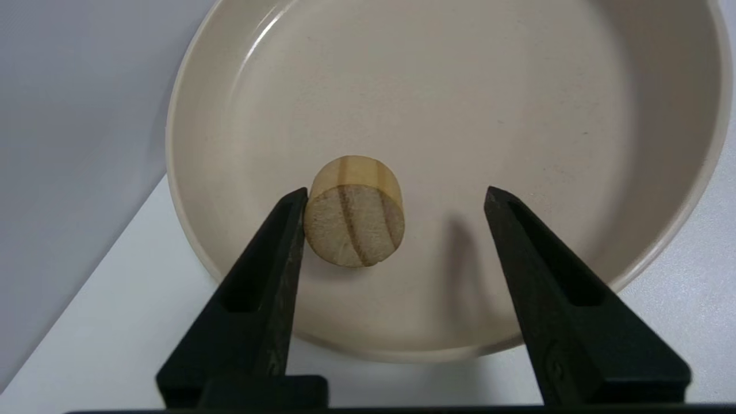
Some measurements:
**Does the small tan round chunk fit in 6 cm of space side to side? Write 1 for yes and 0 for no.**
1

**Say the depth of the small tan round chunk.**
about 12.1 cm

